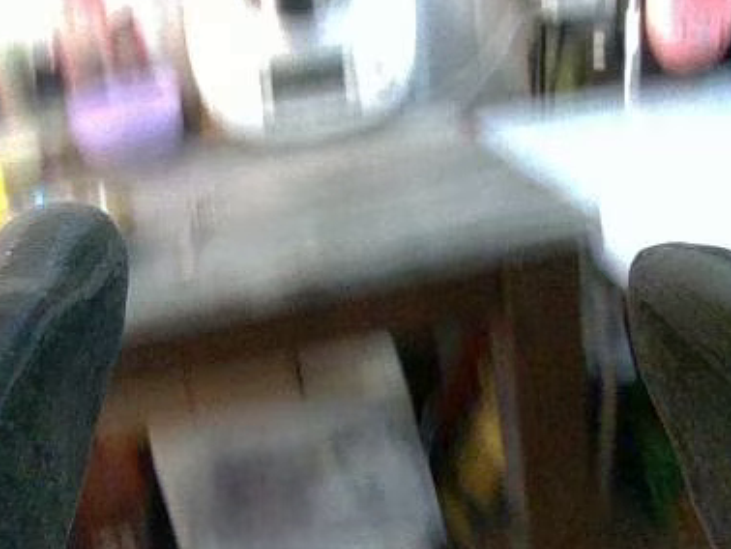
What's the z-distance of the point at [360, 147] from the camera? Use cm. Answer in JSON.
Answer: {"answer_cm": 87.5}
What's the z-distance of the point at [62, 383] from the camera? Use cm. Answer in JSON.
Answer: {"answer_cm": 7.7}
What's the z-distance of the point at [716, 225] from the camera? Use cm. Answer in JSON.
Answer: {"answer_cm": 55.0}
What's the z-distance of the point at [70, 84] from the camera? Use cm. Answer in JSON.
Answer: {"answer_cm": 100.5}
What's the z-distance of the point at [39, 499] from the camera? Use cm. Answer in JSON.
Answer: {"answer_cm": 7.4}
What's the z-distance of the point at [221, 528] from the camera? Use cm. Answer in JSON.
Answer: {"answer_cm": 101.8}
